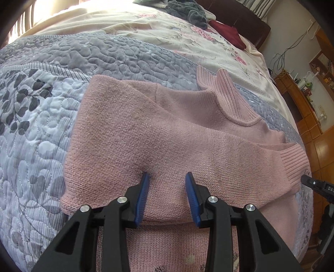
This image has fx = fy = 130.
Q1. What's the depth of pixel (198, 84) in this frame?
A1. About 9.8 inches.

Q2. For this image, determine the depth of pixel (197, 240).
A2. About 4.2 inches.

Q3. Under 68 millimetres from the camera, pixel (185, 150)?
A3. Nope.

